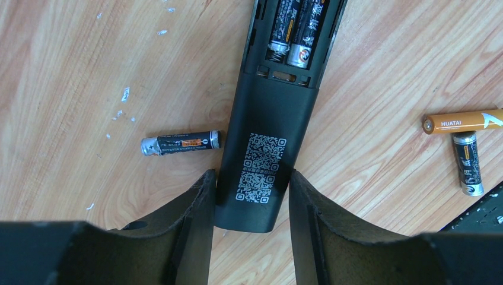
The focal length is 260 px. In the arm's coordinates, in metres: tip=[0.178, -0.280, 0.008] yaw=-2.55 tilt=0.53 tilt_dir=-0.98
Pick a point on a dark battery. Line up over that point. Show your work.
Dark battery: pixel (165, 145)
Where the gripper would land: (253, 174)
Offset right in the image ≈ -0.047 m
Offset up in the image ≈ 0.021 m
Image right, in the arm's axes = (cos(yaw), sin(yaw)) = (cos(-2.55), sin(-2.55)) = (-0.830, -0.558)
Image up, in the arm's axes = (-sin(yaw), cos(yaw)) = (0.558, -0.830)
Move = offset right × image right + offset up × image up = -0.047 × (-0.830, -0.558) + 0.021 × (0.558, -0.830) = (0.051, 0.009) m
Target = tip + move = (0.178, -0.280) + (0.051, 0.009) = (0.229, -0.271) m
Distance to move = √(0.051² + 0.009²) = 0.052 m
Lined up before moving (within 0.02 m)? 0.052 ≥ 0.02, so no
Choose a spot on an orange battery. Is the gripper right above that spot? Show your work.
Orange battery: pixel (481, 120)
Where the gripper would land: (253, 174)
Offset right in the image ≈ 0.120 m
Offset up in the image ≈ 0.036 m
Image right, in the arm's axes = (cos(yaw), sin(yaw)) = (cos(-2.55), sin(-2.55)) = (-0.830, -0.558)
Image up, in the arm's axes = (-sin(yaw), cos(yaw)) = (0.558, -0.830)
Move = offset right × image right + offset up × image up = 0.120 × (-0.830, -0.558) + 0.036 × (0.558, -0.830) = (-0.080, -0.097) m
Target = tip + move = (0.178, -0.280) + (-0.080, -0.097) = (0.098, -0.377) m
Distance to move = √((-0.080)² + (-0.097)²) = 0.126 m
Lined up (within 0.02 m)? 0.126 ≥ 0.02, so no
